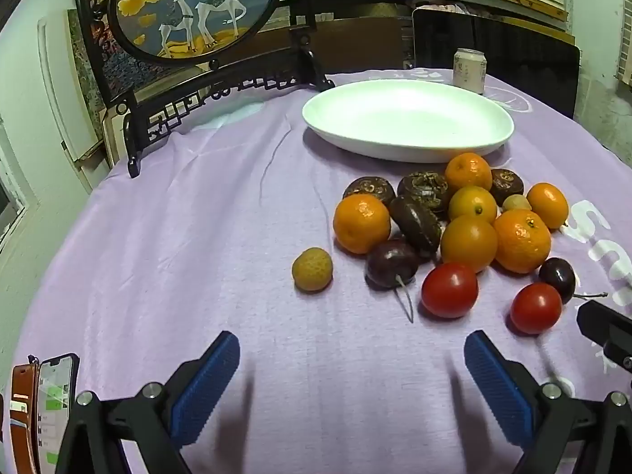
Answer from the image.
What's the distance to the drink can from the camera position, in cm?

Close to 40.1 centimetres.

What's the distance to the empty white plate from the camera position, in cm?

Close to 32.9 centimetres.

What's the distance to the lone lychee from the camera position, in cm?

Close to 15.7 centimetres.

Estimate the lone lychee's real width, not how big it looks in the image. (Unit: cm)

Just about 2.5 centimetres.

